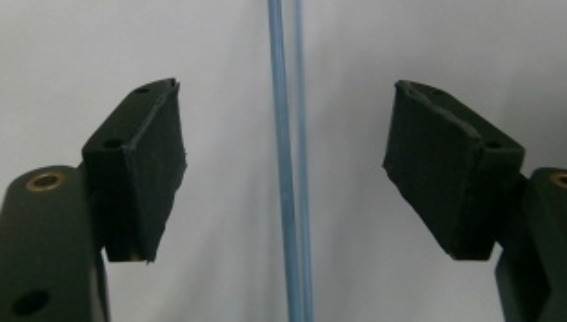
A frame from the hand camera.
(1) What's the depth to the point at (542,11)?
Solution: 35.4 cm
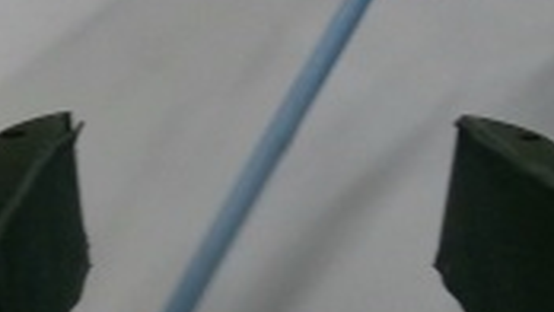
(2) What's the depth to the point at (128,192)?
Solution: 16.1 cm
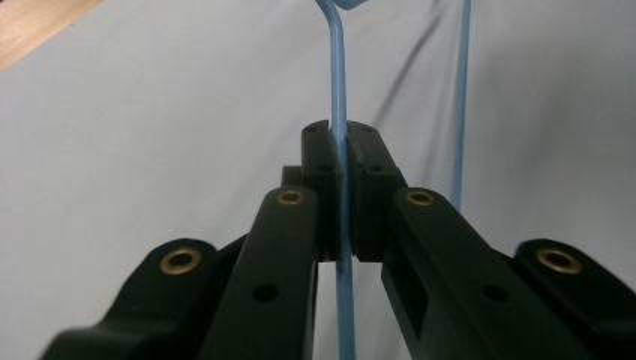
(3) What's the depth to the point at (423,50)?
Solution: 22.7 cm
